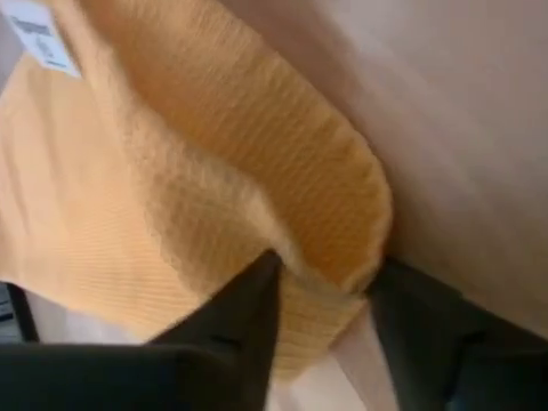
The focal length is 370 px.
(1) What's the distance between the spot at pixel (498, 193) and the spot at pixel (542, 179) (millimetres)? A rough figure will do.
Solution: 10 mm
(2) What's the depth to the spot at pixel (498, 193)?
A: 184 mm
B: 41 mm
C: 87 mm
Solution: C
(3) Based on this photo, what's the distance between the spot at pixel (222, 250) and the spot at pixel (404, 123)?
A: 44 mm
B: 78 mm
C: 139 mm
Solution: B
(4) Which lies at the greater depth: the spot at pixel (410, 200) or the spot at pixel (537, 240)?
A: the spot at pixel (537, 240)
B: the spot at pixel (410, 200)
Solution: B
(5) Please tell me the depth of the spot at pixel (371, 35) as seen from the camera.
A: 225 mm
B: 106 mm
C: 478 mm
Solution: B
